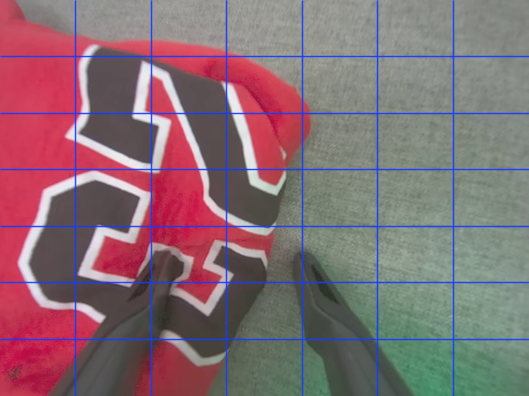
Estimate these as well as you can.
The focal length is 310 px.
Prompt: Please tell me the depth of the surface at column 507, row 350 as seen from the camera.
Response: 8.3 cm

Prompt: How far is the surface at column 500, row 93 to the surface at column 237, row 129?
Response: 8.0 cm

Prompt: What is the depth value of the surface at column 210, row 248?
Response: 8.7 cm

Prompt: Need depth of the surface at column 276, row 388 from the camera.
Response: 8.9 cm

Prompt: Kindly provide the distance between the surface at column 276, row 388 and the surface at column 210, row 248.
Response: 4.6 cm

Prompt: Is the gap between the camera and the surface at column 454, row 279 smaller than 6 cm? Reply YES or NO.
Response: NO

